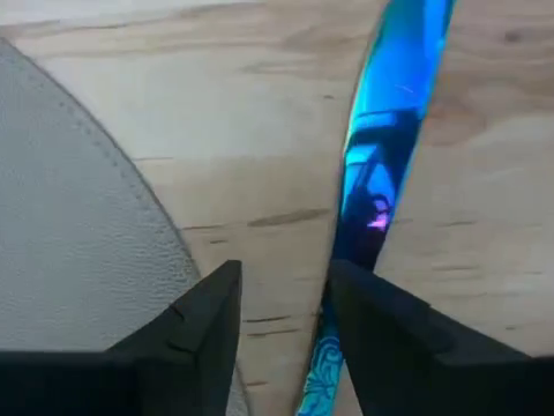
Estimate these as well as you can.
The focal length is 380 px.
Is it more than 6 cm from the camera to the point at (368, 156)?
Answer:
yes
